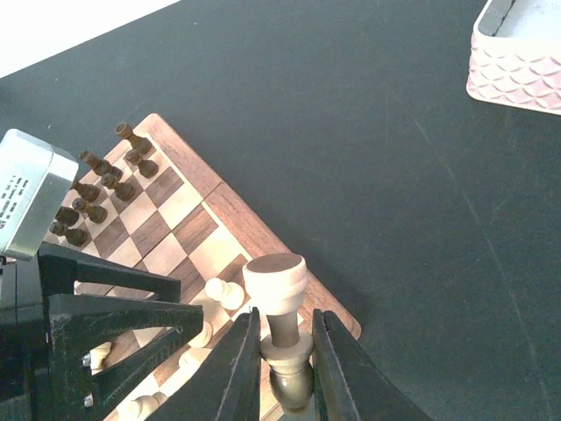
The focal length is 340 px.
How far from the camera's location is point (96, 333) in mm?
143

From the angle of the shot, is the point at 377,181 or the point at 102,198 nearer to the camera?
the point at 377,181

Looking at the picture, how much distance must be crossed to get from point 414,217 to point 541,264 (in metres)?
0.070

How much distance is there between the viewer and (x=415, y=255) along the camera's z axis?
20.8 cm

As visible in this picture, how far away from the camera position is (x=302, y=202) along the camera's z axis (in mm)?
257

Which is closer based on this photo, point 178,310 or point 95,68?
point 178,310

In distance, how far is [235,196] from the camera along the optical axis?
0.827ft

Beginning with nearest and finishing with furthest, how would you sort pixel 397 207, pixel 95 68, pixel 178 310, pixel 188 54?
pixel 178 310
pixel 397 207
pixel 188 54
pixel 95 68

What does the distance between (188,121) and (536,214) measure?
0.306 meters

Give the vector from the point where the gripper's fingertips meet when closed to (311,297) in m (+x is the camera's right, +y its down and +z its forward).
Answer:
(0.017, 0.016, 0.100)

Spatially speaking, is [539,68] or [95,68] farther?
[95,68]

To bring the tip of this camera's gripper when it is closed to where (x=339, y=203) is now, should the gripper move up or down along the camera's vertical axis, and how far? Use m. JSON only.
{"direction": "up", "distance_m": 0.039}

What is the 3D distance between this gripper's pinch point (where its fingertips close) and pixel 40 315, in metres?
0.101

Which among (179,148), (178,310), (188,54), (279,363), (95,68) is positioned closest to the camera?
(279,363)

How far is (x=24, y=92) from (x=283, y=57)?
0.497 metres

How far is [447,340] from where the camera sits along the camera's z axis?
182 millimetres

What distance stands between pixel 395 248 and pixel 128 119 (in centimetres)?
34.0

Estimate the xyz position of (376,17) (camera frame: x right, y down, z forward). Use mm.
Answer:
(93, -180, 317)

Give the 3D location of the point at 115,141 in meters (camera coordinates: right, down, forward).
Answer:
(-0.187, -0.081, 0.394)

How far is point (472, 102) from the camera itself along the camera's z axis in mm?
239

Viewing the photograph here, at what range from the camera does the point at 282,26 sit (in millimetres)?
369

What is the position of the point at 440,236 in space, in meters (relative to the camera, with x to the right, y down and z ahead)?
(0.099, 0.015, 0.207)

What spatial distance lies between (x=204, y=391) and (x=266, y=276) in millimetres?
30

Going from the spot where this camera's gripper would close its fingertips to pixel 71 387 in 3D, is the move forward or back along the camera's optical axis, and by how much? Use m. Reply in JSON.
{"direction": "forward", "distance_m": 0.044}

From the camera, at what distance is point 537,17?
0.814 ft

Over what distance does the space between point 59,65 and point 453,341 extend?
0.679 metres

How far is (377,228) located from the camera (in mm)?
225
